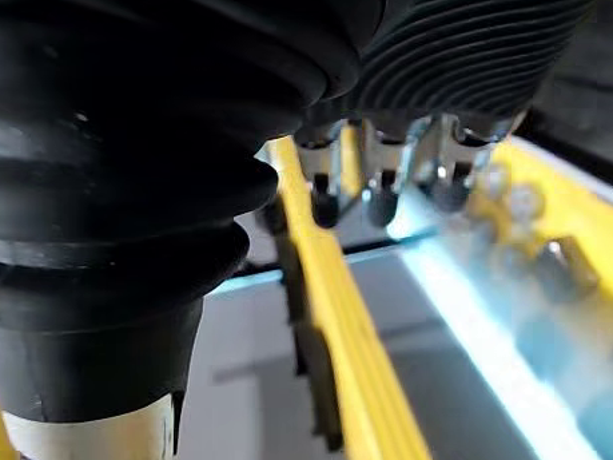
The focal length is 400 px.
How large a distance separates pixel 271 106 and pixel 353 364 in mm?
427

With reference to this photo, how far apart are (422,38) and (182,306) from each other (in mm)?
65

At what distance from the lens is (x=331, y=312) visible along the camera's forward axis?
527mm

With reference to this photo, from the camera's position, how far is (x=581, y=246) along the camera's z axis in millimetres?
683

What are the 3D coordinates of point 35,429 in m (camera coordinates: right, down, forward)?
(-0.044, 0.032, 0.065)

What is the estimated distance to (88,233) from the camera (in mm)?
53

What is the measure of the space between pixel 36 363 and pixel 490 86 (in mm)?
99

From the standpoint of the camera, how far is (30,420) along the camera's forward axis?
0.07m

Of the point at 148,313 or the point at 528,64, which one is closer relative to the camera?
the point at 148,313

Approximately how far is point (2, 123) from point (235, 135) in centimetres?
2.8

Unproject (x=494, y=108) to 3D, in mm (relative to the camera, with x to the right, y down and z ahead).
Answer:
(45, -29, 99)

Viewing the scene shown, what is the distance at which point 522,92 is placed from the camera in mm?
93

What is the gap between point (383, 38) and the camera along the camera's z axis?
0.259ft

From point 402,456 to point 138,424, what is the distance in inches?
14.38

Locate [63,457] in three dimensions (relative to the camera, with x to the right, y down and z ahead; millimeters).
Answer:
(-41, 39, 68)

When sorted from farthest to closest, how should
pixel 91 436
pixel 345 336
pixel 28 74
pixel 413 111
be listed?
1. pixel 345 336
2. pixel 413 111
3. pixel 91 436
4. pixel 28 74

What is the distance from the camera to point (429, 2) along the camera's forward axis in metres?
0.07

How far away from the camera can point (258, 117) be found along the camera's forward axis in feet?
0.21

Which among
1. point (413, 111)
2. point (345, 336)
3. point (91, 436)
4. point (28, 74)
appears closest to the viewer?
point (28, 74)

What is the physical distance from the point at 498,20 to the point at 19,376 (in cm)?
9.7

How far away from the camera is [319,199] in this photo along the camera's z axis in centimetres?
16.0

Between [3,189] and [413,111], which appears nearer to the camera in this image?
[3,189]

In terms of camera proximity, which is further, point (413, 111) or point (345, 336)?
point (345, 336)
